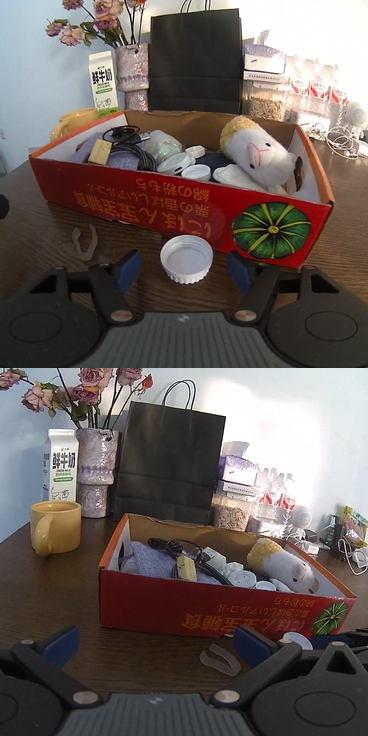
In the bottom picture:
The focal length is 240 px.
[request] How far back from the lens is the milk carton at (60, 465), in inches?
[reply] 19.1 in.
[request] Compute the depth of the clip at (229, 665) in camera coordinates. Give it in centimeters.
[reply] 21.9 cm.
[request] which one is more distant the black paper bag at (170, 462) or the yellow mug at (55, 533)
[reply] The black paper bag.
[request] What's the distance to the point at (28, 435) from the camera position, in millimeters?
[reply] 573 mm.
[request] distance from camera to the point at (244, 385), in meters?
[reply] 0.622 m.
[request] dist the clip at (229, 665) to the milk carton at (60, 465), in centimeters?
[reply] 53.0 cm.
